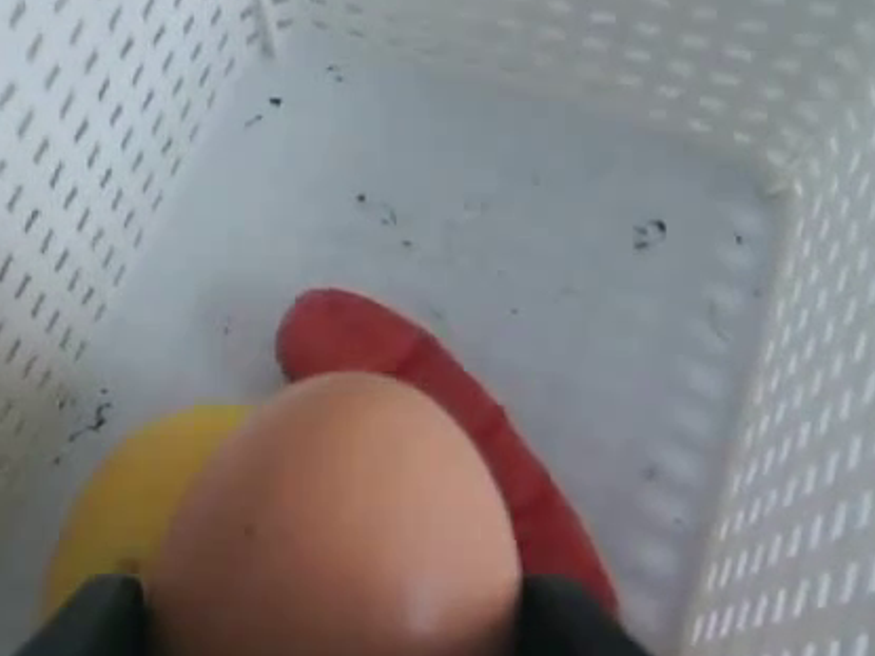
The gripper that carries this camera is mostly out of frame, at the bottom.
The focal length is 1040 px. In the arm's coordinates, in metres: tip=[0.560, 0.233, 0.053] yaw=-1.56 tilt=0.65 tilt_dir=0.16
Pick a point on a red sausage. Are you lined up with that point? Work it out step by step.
Red sausage: pixel (336, 330)
Where the gripper would land if lowered straight down: (337, 654)
Error right in the picture: about -0.006 m
Error up in the picture: about 0.060 m
Picture right, in the arm's axes = (cos(yaw), sin(yaw)) = (cos(-1.56), sin(-1.56)) = (0.011, -1.000)
Picture up, in the arm's axes = (-sin(yaw), cos(yaw)) = (1.000, 0.011)
Move = error right * picture right + error up * picture up = -0.006 * (0.011, -1.000) + 0.060 * (1.000, 0.011) = (0.060, 0.007) m
Target = tip + move = (0.560, 0.233) + (0.060, 0.007) = (0.620, 0.240) m
Distance to move = sqrt(0.060^2 + 0.007^2) = 0.060 m
Lined up (within 0.02 m)? 0.060 >= 0.02, so no
